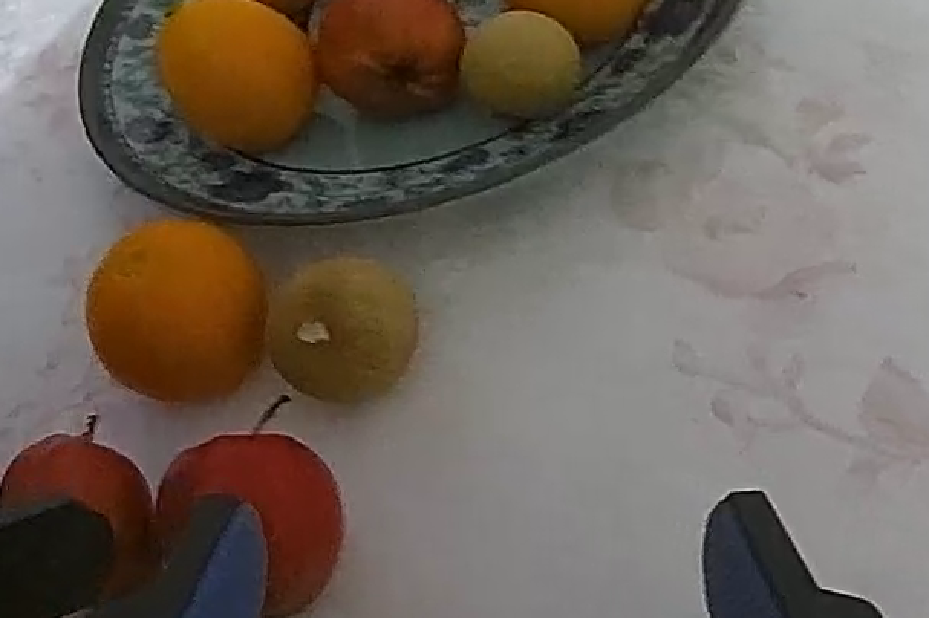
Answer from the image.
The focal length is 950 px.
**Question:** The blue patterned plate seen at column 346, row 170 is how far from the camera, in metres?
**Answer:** It's 0.203 m away.

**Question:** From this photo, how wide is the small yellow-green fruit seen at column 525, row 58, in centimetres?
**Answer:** Somewhere near 2.4 cm.

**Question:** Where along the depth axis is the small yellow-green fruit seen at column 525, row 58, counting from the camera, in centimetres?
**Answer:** Looks like 18.6 cm.

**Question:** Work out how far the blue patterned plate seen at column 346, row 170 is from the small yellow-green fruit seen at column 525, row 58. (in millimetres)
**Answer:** Best guess: 47 mm.

